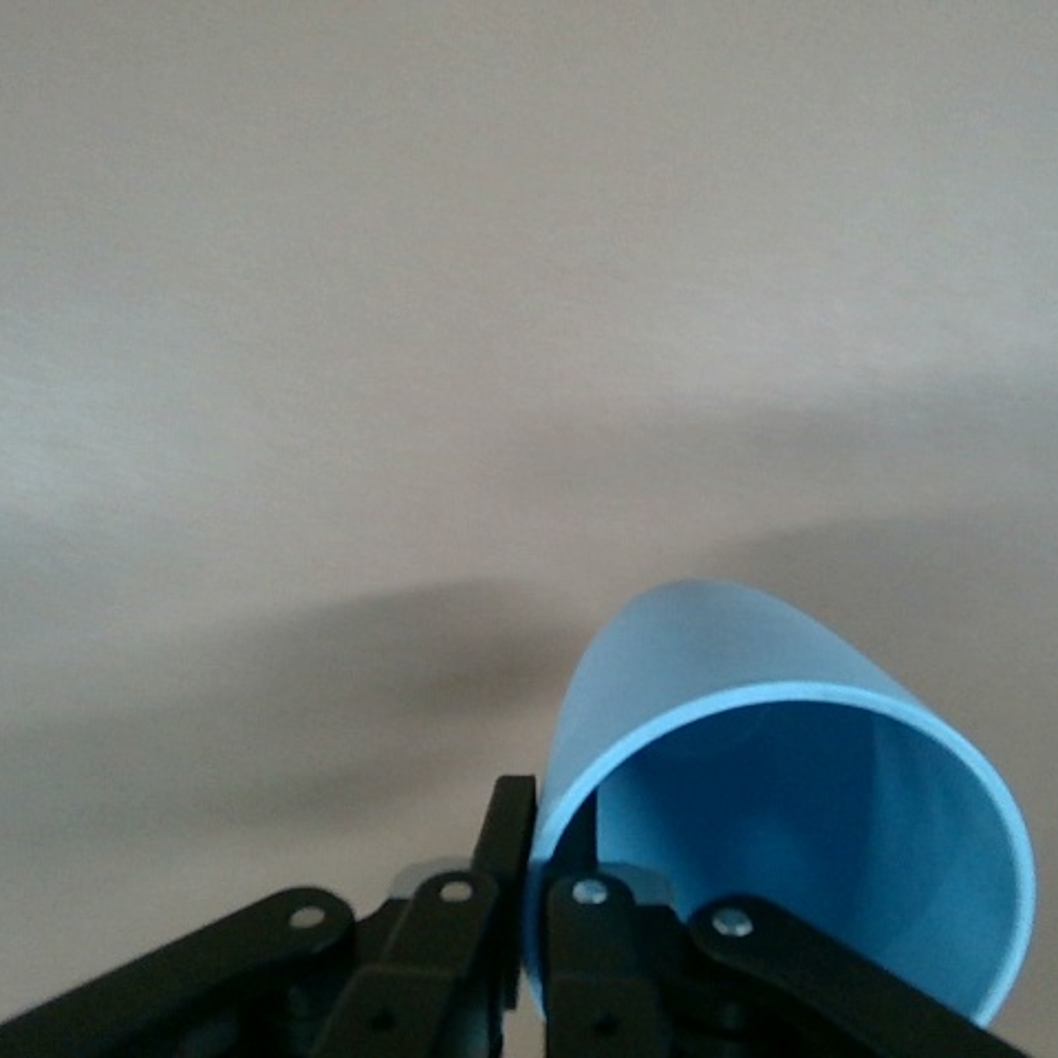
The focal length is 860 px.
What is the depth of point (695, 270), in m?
0.31
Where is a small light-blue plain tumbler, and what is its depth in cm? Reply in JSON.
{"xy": [759, 765], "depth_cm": 23.5}
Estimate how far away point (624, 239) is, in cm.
30.6
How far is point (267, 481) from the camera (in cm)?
29.4
